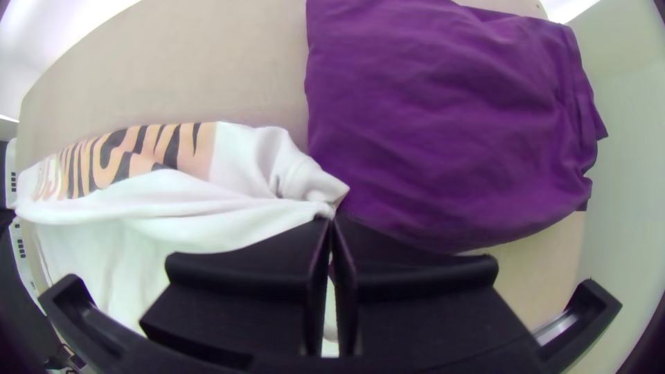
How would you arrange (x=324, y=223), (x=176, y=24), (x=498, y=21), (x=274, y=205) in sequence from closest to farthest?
(x=324, y=223), (x=274, y=205), (x=498, y=21), (x=176, y=24)

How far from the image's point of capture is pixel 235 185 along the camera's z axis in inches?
4.87

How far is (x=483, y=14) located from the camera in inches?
6.38

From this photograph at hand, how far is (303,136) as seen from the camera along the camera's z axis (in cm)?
17.4

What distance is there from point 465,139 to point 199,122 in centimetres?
19.5

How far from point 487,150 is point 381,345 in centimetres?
13.4

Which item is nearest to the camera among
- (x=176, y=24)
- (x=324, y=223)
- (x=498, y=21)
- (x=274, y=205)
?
(x=324, y=223)

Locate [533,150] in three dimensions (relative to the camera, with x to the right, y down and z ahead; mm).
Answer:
(155, -6, 135)

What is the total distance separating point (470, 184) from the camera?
12.0 centimetres

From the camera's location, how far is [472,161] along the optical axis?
12.1 centimetres

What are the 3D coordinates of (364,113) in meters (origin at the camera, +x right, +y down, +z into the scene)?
(0.016, -0.024, 0.123)

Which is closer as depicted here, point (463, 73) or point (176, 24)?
point (463, 73)

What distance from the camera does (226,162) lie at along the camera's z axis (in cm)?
12.4

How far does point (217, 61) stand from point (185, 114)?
0.053m

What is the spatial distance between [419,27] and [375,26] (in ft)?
0.100

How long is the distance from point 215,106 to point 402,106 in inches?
5.66

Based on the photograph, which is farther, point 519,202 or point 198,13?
point 198,13

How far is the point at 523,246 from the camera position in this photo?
6.80 inches

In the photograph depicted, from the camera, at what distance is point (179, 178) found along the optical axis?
12.7 cm

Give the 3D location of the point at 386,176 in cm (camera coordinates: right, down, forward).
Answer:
(2.7, 0.9, 12.1)

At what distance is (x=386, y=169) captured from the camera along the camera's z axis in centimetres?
12.1

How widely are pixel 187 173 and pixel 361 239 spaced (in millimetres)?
119

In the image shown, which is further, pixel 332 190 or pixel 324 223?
pixel 332 190
